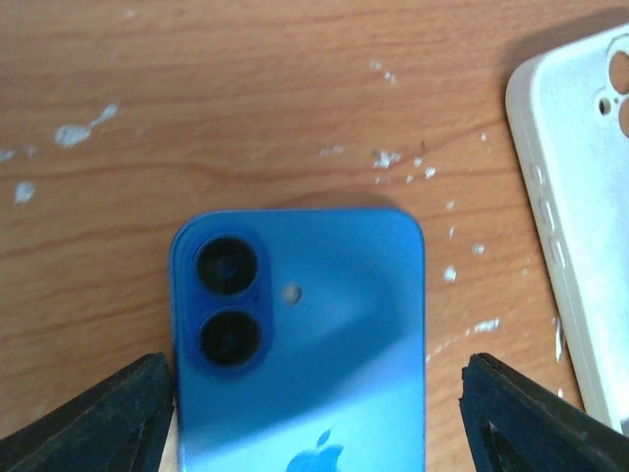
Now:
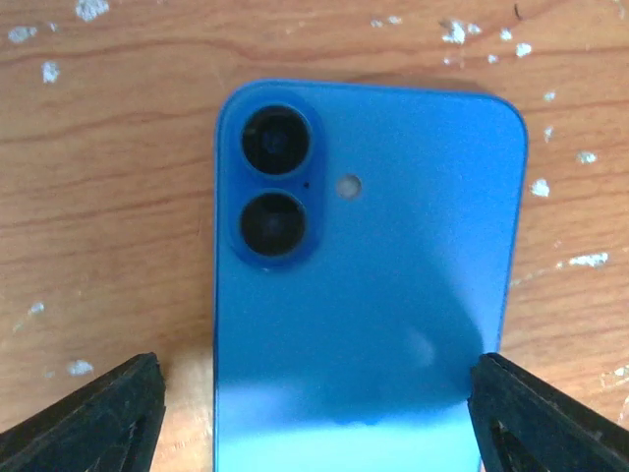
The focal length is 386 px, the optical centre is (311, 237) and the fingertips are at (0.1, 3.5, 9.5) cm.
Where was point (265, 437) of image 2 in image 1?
out of view
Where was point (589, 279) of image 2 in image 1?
[488, 340]
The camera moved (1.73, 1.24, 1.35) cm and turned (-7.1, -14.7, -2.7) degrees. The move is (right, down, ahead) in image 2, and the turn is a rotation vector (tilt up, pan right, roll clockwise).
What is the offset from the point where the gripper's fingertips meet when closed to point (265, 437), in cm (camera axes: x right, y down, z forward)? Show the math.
Match in image 1: out of view, so can't triangulate
Depth by eye ≈ 9.6 cm
Right of the camera = (x - centre x) × depth / focal length = (265 - 311) × 9.6 / 386 = -1.1 cm
Down from the camera = (y - centre y) × depth / focal length = (437 - 237) × 9.6 / 386 = 5.0 cm
Offset = (right, down, depth) - fingertips = (-1.1, 5.0, 9.6) - (0.1, 3.5, 9.5) = (-1.2, 1.5, 0.1) cm
Between the fingers? maybe
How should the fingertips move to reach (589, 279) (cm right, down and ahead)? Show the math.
Match in image 1: (488, 340)
Lens distortion: small
Without the rotation = (488, 340) rotated by (7.1, 14.7, 2.7) degrees = (614, 315)
Parallax in y = 315 - 279 = 36 px
Pixels from centre = 315 - 237 = 78 px
Depth = (focal length × move down - pixels from centre × move ahead) / parallax = (386 × 1.24 - 78 × 1.35) / 36 = (478.64 - 105.3) / 36 = 373.34 / 36 = 10.4 cm
Right of the camera = (x - centre x) × depth / focal length = (589 - 311) × 10.4 / 386 = 7.5 cm
Down from the camera = (y - centre y) × depth / focal length = (279 - 237) × 10.4 / 386 = 1.1 cm
Offset = (right, down, depth) - fingertips = (7.5, 1.1, 10.4) - (0.1, 3.5, 9.5) = (7.4, -2.4, 0.9) cm
Between the fingers? no
